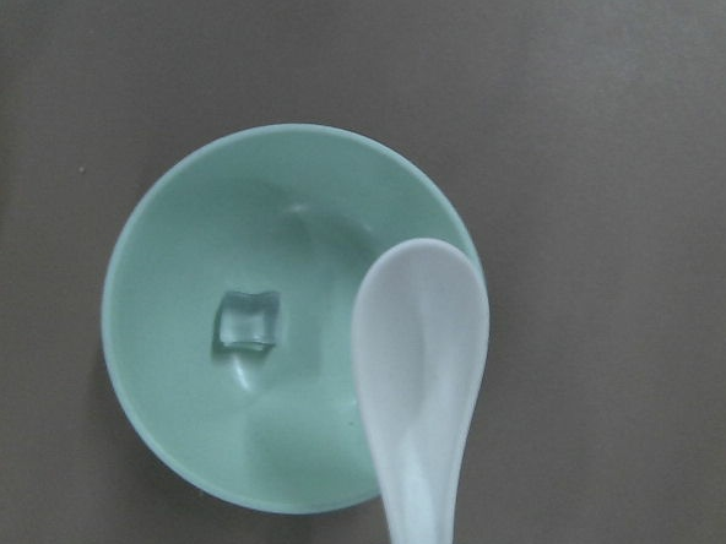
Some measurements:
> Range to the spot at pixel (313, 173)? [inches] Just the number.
9
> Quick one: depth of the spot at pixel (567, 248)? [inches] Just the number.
10
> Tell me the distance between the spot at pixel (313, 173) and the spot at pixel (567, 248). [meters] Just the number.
0.12
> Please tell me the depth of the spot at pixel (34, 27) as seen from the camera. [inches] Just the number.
11
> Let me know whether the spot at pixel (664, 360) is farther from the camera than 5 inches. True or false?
true
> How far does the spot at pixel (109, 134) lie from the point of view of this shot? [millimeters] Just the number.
262
